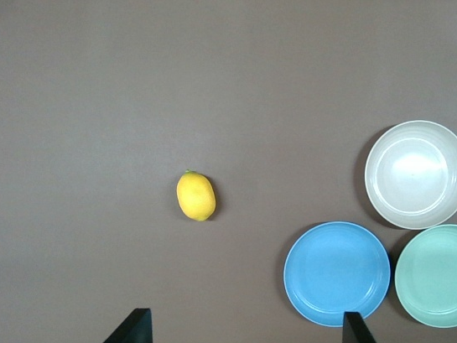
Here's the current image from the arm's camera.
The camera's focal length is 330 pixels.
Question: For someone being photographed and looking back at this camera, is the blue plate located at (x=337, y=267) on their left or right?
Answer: Left

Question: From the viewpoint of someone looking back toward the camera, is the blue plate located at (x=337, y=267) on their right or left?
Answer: Left

